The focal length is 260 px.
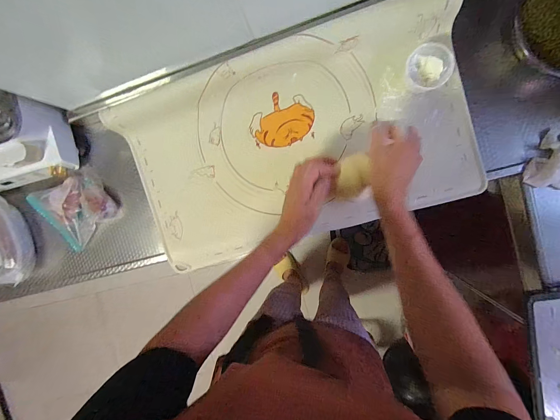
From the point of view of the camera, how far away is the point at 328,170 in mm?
422

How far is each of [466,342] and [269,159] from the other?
43.7cm

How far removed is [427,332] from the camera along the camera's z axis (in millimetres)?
318

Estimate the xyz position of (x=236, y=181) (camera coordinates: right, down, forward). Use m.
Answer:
(-0.095, -0.061, 0.577)

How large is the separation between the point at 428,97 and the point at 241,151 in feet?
1.271

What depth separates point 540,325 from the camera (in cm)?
50.5

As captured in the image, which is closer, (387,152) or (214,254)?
(387,152)

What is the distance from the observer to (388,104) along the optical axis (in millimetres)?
525

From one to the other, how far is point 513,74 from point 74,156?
0.912m

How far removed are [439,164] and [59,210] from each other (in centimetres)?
82.0

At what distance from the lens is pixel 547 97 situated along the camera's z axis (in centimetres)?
48.5

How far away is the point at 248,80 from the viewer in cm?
52.6

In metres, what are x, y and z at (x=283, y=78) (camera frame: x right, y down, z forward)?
(0.008, -0.266, 0.534)

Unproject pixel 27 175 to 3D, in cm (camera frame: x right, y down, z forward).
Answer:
(-58.0, -7.9, 60.8)

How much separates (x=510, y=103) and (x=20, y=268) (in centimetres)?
111.1

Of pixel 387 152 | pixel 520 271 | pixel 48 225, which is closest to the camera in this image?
pixel 387 152

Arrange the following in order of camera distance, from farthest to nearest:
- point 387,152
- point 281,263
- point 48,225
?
point 281,263
point 48,225
point 387,152

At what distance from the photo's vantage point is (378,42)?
496 millimetres

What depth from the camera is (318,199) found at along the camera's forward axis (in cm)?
40.7

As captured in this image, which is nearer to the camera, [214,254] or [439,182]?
[439,182]

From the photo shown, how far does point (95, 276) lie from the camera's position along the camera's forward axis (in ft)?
2.115

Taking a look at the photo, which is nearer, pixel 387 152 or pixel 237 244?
pixel 387 152

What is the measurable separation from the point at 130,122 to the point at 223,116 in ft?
0.650
